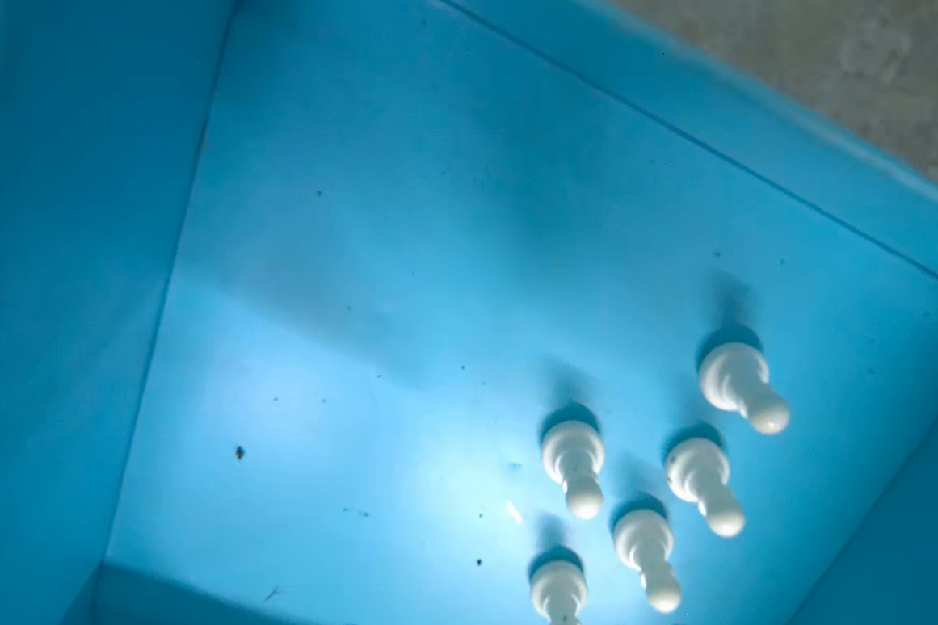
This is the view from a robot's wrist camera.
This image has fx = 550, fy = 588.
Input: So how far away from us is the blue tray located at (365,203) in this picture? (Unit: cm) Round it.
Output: 12 centimetres.
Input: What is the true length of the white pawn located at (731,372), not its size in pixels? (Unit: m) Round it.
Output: 0.02 metres.
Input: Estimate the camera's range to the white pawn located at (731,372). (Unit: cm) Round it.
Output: 13 centimetres.
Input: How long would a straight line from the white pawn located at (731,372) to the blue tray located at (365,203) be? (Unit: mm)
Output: 89 millimetres.
